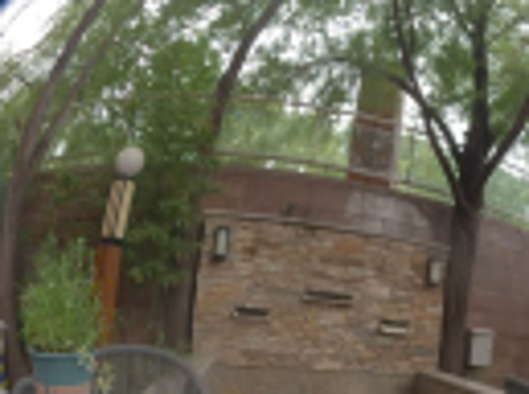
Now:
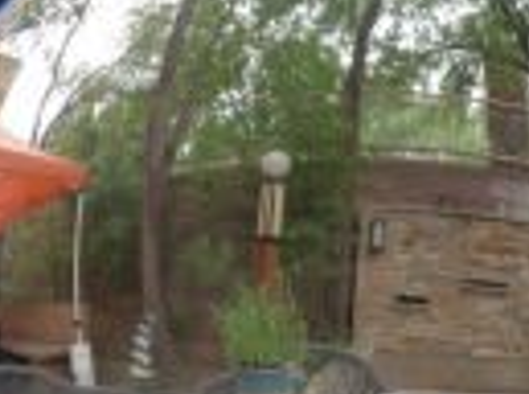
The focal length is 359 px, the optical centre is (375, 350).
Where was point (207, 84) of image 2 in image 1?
[93, 78]
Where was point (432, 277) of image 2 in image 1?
[274, 287]
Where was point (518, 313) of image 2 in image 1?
[362, 326]
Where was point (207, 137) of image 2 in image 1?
[80, 134]
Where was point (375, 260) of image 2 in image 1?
[216, 269]
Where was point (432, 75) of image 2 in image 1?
[306, 88]
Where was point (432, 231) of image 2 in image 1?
[276, 241]
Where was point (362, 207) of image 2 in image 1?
[209, 213]
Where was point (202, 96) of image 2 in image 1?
[85, 91]
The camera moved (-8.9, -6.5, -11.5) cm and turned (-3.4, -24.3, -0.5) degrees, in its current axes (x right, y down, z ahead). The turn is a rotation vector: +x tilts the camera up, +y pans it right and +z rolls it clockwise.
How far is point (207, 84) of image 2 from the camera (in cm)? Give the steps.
Match in image 1: (93, 78)
Lens distortion: too large to triangulate
Depth ≈ 251.6 cm
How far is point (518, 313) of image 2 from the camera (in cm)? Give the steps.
Match in image 1: (362, 326)
Lens distortion: too large to triangulate
Depth ≈ 336.5 cm
